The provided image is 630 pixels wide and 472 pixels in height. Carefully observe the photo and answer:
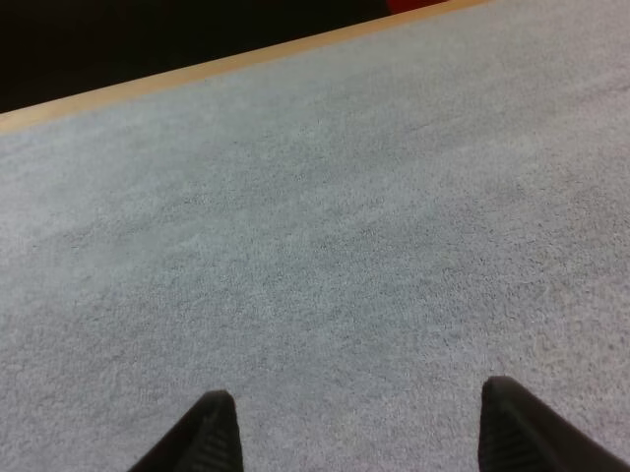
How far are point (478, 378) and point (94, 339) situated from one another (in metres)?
0.26

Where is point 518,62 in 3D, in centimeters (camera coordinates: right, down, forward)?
(19.4, -18.8, 61.4)

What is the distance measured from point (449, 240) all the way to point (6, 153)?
1.490 feet

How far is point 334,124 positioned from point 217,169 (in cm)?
12.0

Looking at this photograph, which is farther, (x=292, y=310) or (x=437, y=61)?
(x=437, y=61)

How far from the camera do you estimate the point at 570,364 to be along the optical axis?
36.4cm

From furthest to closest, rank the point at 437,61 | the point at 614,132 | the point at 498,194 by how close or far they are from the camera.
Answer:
1. the point at 437,61
2. the point at 614,132
3. the point at 498,194

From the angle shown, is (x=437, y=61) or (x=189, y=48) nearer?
(x=437, y=61)

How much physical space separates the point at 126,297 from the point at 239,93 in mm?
281

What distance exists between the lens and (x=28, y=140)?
62.4 cm

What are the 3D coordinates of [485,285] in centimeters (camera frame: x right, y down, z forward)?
(10.9, 2.7, 41.4)

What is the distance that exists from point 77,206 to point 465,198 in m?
0.34

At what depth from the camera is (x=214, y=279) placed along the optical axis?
450 mm

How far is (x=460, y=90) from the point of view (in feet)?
1.94

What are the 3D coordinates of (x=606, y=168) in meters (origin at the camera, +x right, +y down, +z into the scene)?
(0.224, -0.063, 0.484)

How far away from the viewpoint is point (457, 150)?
0.52 metres

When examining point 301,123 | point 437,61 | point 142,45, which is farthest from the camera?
point 142,45

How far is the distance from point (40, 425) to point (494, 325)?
29.4cm

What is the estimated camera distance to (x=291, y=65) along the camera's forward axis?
0.67 metres

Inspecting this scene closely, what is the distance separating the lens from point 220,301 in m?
0.43

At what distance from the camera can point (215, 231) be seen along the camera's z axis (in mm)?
489

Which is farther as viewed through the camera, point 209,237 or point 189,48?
point 189,48

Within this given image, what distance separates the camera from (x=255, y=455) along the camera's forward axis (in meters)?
0.35
